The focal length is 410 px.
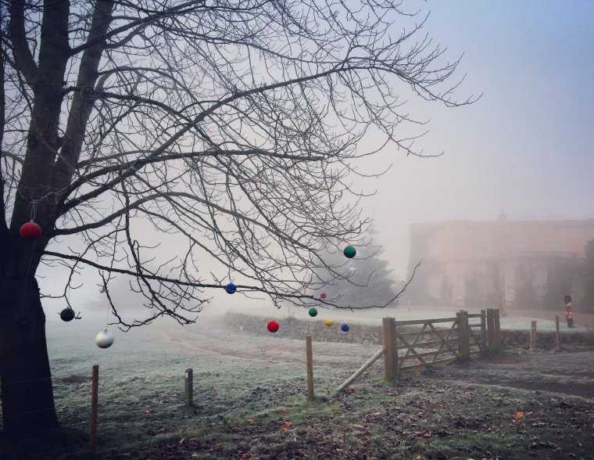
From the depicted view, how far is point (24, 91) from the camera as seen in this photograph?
222 inches

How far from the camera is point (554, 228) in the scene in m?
41.5

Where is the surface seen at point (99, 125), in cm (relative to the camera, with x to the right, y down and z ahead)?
(-260, -138, 544)

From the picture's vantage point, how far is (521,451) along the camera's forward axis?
18.4 feet

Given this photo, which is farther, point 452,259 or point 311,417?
point 452,259

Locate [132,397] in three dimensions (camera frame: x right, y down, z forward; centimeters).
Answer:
(-382, 387, 958)

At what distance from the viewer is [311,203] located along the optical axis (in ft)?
20.3

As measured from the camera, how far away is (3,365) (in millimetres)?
6090

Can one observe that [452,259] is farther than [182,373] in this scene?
Yes

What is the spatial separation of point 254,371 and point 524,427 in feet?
25.2

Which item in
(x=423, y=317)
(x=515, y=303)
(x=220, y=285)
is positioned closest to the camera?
(x=220, y=285)

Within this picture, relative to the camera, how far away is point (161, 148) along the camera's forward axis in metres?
5.47

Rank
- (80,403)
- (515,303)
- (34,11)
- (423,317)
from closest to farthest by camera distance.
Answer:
(34,11) < (80,403) < (423,317) < (515,303)

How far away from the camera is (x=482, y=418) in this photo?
6945 mm

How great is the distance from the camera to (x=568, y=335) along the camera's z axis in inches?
655

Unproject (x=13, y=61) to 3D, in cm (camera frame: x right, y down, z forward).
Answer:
(-471, -280, 686)

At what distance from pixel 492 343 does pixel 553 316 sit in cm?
1833

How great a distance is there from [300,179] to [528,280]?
126 feet

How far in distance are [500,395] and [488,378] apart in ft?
7.58

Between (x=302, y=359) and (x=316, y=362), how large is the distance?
3.74 feet

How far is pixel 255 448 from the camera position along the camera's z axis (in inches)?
229

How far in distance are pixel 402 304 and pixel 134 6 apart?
1578 inches
